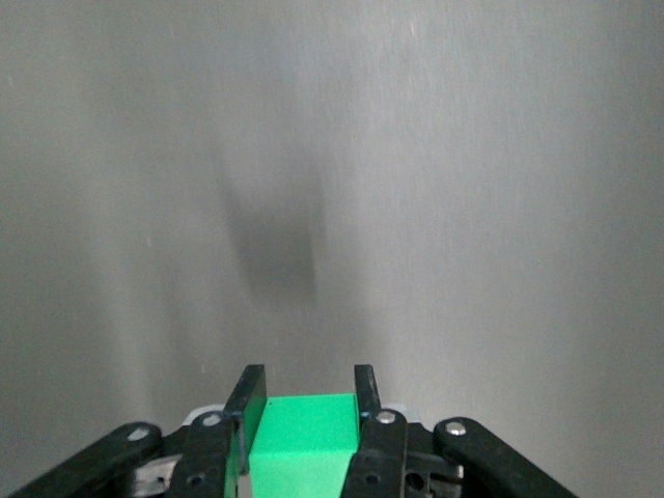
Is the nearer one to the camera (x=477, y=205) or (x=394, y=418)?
(x=394, y=418)

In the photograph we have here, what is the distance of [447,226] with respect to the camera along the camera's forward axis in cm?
21.9

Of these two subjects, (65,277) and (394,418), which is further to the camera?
(65,277)

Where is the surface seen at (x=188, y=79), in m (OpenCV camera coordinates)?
(-0.076, -0.090, 0.206)

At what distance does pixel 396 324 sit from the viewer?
0.23m

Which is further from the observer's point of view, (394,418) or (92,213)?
(92,213)

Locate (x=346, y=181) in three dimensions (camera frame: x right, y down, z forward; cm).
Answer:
(0.6, -3.9, 21.5)

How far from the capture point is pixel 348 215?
219 mm

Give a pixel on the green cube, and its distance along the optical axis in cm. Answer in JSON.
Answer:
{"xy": [300, 440], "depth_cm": 12.7}

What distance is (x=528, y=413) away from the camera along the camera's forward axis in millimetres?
239

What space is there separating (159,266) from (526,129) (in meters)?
0.21

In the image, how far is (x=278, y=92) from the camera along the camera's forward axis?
0.21m

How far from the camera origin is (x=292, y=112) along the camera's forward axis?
209 millimetres

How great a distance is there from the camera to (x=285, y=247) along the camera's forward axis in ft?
0.73

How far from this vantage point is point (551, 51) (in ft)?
0.67

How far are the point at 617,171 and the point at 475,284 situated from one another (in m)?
0.10

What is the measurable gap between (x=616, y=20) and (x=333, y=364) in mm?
233

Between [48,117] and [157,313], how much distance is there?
119mm
